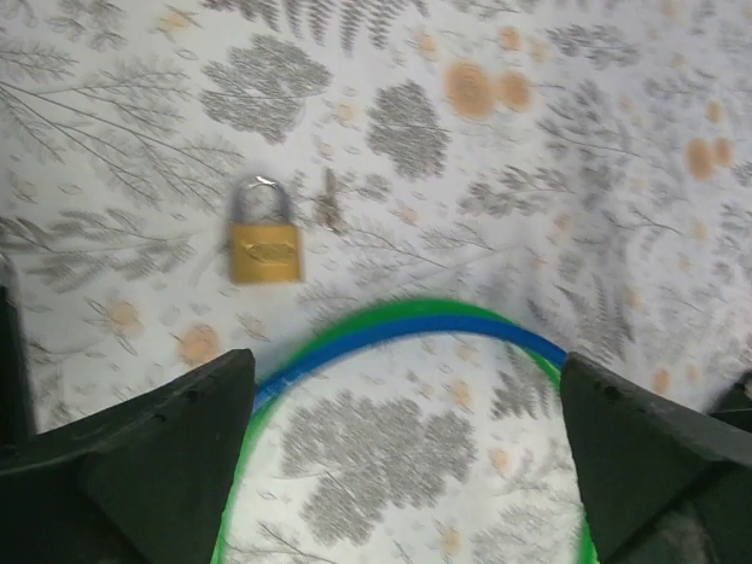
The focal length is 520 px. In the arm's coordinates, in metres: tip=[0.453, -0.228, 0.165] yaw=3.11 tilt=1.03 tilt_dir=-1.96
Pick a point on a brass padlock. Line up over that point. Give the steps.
Brass padlock: pixel (263, 242)
Where the gripper would land: (264, 344)
Gap right in the image ≈ -0.004 m
Gap up in the image ≈ 0.055 m
Image right, in the arm's axes = (cos(yaw), sin(yaw)) = (cos(3.11), sin(3.11)) = (-1.000, 0.032)
Image up, in the arm's axes = (-sin(yaw), cos(yaw)) = (-0.032, -1.000)
Move = gap right × image right + gap up × image up = -0.004 × (-1.000, 0.032) + 0.055 × (-0.032, -1.000) = (0.002, -0.055) m
Goal = tip + move = (0.453, -0.228) + (0.002, -0.055) = (0.455, -0.283) m
Length of the move = √(0.002² + (-0.055)²) = 0.055 m
Lined up before the move (within 0.02 m)? 0.055 ≥ 0.02, so no
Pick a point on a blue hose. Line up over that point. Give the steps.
Blue hose: pixel (427, 325)
Where the gripper would land: (264, 344)
Gap right in the image ≈ 0.092 m
Gap up in the image ≈ 0.011 m
Image right, in the arm's axes = (cos(yaw), sin(yaw)) = (cos(3.11), sin(3.11)) = (-1.000, 0.032)
Image up, in the arm's axes = (-sin(yaw), cos(yaw)) = (-0.032, -1.000)
Move = gap right × image right + gap up × image up = 0.092 × (-1.000, 0.032) + 0.011 × (-0.032, -1.000) = (-0.092, -0.008) m
Goal = tip + move = (0.453, -0.228) + (-0.092, -0.008) = (0.361, -0.236) m
Length of the move = √((-0.092)² + (-0.008)²) = 0.092 m
Lined up before the move (within 0.02 m)? 0.092 ≥ 0.02, so no
